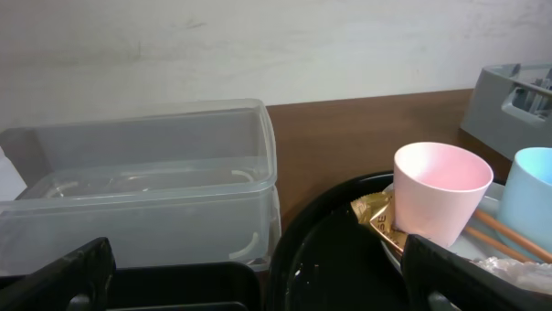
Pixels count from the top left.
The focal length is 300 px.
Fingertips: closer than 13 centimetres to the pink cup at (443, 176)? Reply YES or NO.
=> NO
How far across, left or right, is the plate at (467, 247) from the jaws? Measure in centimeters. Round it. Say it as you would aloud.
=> right: twenty-one centimetres
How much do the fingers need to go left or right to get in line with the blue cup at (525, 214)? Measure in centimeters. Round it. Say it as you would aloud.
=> right: twenty-three centimetres
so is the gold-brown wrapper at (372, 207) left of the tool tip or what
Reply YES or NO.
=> NO
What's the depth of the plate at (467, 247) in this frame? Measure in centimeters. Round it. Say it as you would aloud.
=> twenty-nine centimetres
